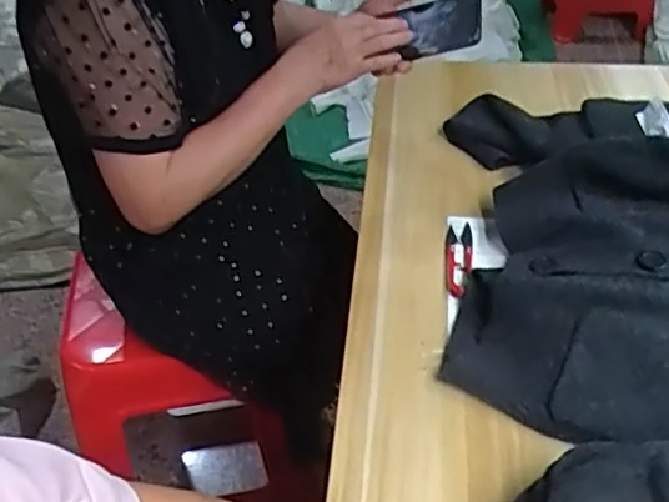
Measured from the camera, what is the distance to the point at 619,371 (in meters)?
0.579

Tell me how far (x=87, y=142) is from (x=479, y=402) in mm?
450

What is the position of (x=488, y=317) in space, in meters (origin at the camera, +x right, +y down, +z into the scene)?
(0.141, 0.061, 0.650)

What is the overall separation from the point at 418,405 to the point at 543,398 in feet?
0.338

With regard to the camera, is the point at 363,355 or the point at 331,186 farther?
the point at 331,186

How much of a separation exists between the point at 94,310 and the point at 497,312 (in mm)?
604

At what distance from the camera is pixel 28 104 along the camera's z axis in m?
2.293

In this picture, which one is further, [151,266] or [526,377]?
[151,266]

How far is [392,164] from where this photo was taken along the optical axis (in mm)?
864

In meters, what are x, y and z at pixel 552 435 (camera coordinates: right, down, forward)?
(0.177, 0.150, 0.577)

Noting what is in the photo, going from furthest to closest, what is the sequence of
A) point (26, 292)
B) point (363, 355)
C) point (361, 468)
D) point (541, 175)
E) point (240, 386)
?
point (26, 292) > point (240, 386) > point (541, 175) > point (363, 355) > point (361, 468)

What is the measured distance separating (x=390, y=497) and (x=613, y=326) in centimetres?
23.1

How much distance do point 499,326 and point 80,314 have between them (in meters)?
0.637

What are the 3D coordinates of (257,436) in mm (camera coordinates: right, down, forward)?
(-160, 385, 1477)

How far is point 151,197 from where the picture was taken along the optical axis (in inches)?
27.85

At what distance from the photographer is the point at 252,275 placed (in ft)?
2.844

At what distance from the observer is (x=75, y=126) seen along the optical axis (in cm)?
72.0

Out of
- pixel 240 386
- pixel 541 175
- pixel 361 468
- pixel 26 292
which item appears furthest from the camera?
pixel 26 292

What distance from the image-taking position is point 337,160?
2.009 meters

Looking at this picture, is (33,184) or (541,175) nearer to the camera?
(541,175)

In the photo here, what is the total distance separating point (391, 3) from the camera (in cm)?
83.2

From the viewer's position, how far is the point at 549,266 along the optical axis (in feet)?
2.189

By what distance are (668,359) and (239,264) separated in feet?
1.594
